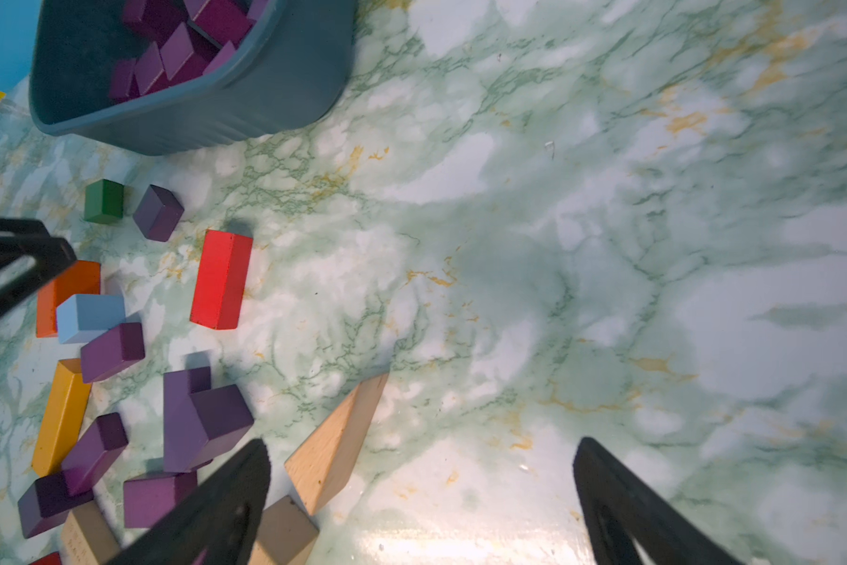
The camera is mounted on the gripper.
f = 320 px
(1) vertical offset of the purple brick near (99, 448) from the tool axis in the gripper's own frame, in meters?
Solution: Down by 0.125 meters.
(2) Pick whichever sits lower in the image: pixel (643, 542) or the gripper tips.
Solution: Pixel (643, 542).
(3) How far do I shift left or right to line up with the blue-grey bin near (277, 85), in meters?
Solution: Left by 0.072 meters.
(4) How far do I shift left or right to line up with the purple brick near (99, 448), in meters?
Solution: Left by 0.237 meters.
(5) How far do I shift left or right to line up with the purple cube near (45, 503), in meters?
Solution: Left by 0.279 meters.
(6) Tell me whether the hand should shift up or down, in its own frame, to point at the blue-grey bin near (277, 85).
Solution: Up.
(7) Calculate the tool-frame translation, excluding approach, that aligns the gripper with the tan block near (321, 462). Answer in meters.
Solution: Left by 0.043 meters; down by 0.049 meters.
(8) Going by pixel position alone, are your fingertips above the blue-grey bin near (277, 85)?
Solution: No.
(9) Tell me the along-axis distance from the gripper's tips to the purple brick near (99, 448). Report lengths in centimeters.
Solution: 9.3 centimeters.
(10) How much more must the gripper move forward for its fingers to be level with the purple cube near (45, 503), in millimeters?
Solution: 78 millimeters.
